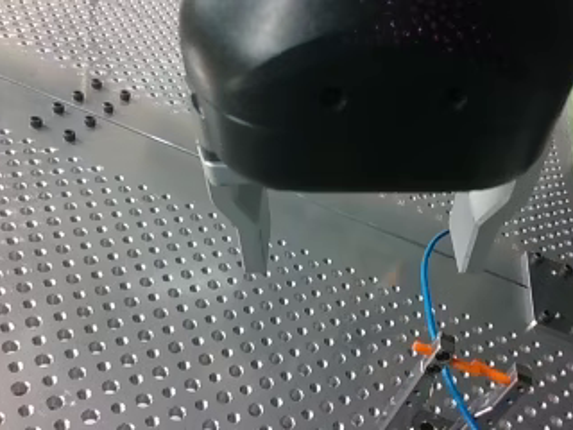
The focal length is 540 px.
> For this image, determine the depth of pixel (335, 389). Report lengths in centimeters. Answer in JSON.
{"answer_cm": 34.4}
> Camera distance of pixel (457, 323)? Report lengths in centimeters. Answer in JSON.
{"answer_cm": 42.0}
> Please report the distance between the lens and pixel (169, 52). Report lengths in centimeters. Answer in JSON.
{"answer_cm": 64.4}
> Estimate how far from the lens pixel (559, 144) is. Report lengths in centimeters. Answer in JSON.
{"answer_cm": 74.9}
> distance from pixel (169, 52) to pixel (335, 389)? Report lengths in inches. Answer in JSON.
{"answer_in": 17.9}
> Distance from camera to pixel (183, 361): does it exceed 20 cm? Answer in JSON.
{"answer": true}
